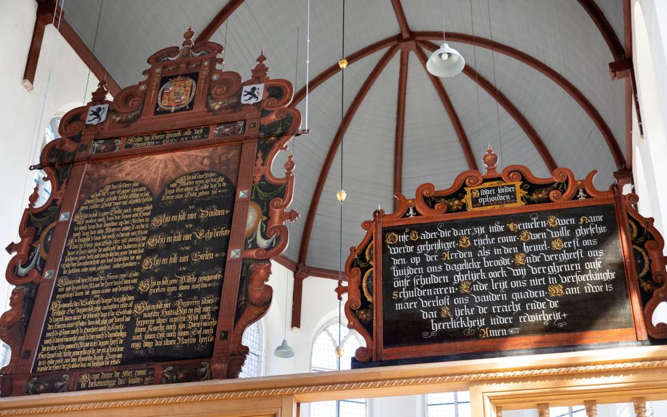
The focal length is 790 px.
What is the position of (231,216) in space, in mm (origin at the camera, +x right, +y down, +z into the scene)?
(-1139, 84, 8812)

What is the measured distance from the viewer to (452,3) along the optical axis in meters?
16.3

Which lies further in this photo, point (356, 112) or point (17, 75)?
point (356, 112)

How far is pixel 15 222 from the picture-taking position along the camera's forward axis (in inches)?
478

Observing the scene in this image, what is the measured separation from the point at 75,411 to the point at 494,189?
486cm

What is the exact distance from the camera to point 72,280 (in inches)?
347

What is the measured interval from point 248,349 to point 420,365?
1.79 meters

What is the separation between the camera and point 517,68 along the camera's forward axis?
17.2 metres

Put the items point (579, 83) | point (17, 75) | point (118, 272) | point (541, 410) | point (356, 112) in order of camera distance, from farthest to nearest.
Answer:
point (356, 112) > point (579, 83) > point (17, 75) > point (118, 272) > point (541, 410)

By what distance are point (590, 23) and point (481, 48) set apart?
425 centimetres

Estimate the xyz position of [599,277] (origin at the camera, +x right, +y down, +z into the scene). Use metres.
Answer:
(2.59, 0.67, 7.72)

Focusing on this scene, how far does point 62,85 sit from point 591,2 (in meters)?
9.10

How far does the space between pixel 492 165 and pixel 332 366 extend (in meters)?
11.6

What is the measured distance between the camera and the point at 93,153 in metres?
9.75

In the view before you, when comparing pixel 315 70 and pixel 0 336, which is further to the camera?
pixel 315 70

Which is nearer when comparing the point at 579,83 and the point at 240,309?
the point at 240,309

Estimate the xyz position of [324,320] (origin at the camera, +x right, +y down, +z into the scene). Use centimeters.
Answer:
(-22, 280, 1980)

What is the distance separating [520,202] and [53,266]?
5214 millimetres

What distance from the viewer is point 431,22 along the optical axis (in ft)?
56.7

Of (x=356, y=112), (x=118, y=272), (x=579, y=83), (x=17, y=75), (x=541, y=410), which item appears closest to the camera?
(x=541, y=410)

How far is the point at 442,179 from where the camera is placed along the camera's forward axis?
65.3 feet

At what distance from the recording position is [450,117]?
19203 millimetres

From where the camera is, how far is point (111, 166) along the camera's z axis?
31.7 ft
